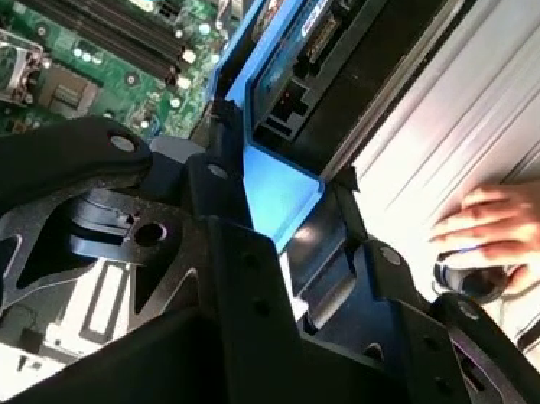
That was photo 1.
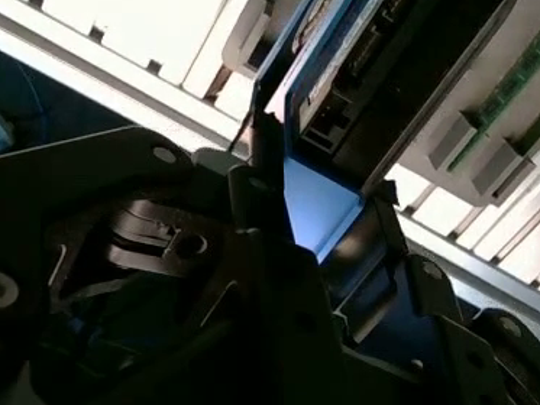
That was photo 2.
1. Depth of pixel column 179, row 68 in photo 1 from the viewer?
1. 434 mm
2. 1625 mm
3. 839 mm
1
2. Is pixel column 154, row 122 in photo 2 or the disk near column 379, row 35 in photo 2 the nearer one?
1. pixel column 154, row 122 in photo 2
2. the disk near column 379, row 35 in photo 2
2
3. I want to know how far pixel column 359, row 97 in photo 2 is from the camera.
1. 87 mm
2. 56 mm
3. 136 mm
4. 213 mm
3
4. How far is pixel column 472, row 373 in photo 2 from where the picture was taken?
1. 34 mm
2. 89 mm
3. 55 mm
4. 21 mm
2
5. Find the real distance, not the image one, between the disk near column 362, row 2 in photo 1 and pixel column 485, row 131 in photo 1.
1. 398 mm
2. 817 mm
1
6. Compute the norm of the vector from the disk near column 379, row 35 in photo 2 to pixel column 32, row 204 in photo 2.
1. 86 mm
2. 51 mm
1
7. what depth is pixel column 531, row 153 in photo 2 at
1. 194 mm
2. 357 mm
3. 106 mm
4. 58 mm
2
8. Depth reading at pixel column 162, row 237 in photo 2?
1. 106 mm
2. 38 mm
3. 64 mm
1
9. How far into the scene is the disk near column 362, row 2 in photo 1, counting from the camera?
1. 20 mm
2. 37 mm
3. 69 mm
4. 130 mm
4
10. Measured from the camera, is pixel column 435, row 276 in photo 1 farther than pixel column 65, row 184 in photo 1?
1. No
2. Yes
2
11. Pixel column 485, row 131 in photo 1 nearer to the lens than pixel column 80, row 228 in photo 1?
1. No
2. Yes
1
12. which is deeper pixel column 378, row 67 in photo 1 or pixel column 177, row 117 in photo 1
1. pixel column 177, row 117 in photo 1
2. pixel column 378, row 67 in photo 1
1
